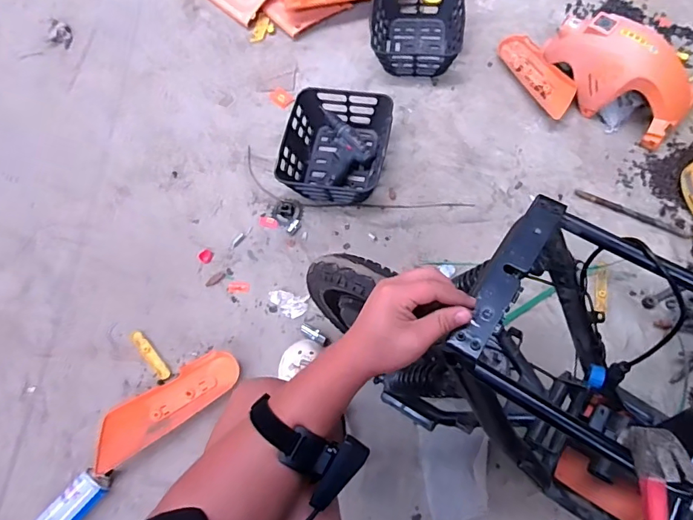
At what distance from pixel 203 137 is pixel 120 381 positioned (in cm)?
75.8

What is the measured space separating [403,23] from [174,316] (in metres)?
1.24

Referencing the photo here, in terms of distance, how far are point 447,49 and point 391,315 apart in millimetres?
1398

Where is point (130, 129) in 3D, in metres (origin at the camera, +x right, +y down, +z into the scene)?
(-0.665, -0.399, 1.506)

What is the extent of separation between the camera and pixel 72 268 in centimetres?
129.2

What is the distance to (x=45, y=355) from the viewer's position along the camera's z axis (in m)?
1.17

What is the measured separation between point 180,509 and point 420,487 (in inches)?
27.74

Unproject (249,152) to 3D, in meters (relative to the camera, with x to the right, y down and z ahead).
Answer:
(-0.289, -0.322, 1.442)

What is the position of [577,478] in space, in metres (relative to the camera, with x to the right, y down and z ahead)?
(0.402, 0.379, 0.764)

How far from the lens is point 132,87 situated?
1.59m

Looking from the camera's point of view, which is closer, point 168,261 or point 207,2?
point 168,261

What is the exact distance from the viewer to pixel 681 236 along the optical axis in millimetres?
1181

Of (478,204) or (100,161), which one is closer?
(478,204)

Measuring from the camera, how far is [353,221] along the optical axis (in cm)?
128.3

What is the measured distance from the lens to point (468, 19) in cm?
162.5

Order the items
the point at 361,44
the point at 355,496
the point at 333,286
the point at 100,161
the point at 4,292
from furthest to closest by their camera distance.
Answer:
1. the point at 361,44
2. the point at 100,161
3. the point at 4,292
4. the point at 355,496
5. the point at 333,286

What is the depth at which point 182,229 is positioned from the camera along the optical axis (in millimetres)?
1313

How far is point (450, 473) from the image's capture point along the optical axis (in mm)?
958

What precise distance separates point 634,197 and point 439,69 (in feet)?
2.34

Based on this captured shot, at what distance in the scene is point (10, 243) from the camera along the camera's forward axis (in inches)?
51.32

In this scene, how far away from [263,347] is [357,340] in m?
0.74

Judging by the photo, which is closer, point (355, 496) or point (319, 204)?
point (355, 496)

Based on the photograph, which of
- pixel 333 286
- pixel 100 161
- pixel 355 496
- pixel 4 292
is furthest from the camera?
pixel 100 161
